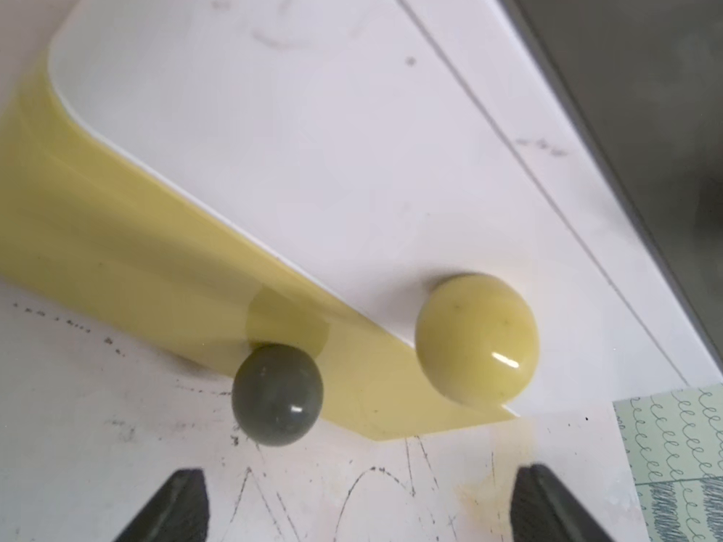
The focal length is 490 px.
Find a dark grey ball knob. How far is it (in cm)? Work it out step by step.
Location: (279, 391)
Edge pixels: (233, 387), (321, 403)
Size in the image = √((321 − 233)² + (403 − 387)²) = 89 px
Actual size ≈ 2.7 cm
Distance = focal length × actual size / size in the image = 490 × 2.7 / 89 = 14.9 cm
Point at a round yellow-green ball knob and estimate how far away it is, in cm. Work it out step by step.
Location: (478, 334)
Edge pixels: (415, 341), (538, 341)
Size in the image = 538 − 415 = 123 px
Actual size ≈ 2.7 cm
Distance = focal length × actual size / size in the image = 490 × 2.7 / 123 = 10.8 cm
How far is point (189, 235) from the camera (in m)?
0.108
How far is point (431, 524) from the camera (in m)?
0.249
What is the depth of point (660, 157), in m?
0.082
